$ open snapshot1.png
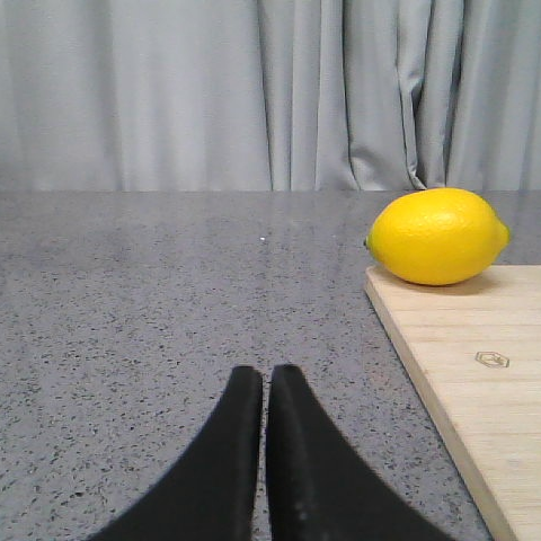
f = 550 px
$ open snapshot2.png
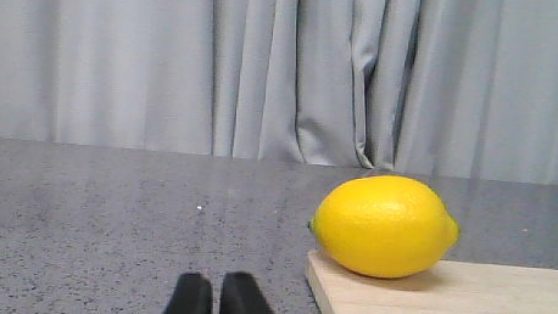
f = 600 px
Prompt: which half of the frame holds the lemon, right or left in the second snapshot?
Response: right

